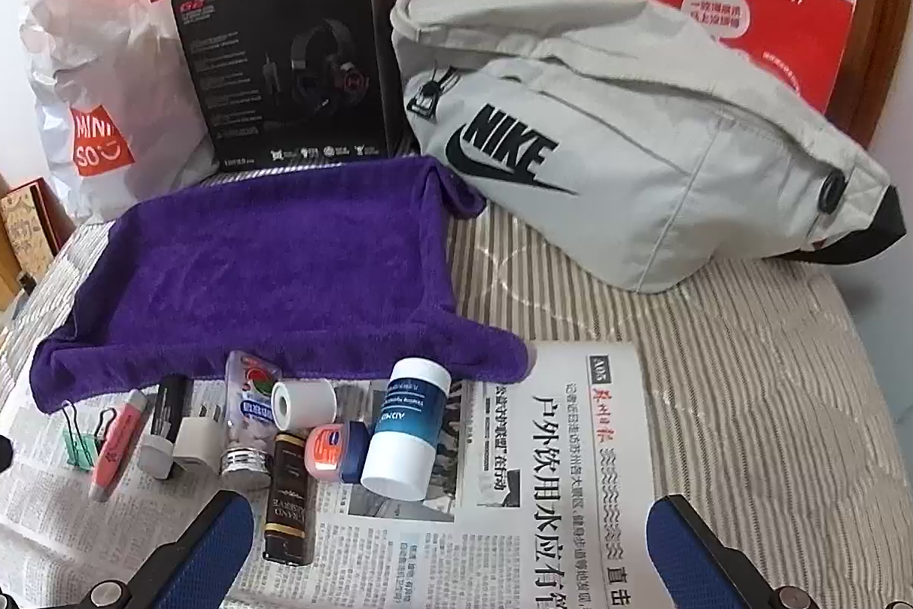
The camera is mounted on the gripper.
Operator: Looking at the picture, would you say the dark box at (288,50) is left or right of the grey Nike bag at (643,144)? Format: JSON
Robot: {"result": "left"}
Operator: With the grey Nike bag at (643,144) as reference, answer right or left: where is the blue-and-white balm bottle in the image? Format: JSON
Robot: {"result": "left"}
Operator: Quick check: is the blue-and-white balm bottle narrow enough for fingers that open to 4.6cm? Format: JSON
Robot: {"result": true}
Operator: in the picture, is the grey Nike bag at (643,144) down or up relative to the dark box at (288,50)? Format: JSON
Robot: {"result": "down"}
Operator: Image question: is the blue-and-white balm bottle up or down from the grey Nike bag at (643,144)? Format: JSON
Robot: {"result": "down"}
Operator: To end up at the blue-and-white balm bottle, does the dark box at (288,50) have to move farther from the camera or closer to it? Format: JSON
Robot: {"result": "closer"}
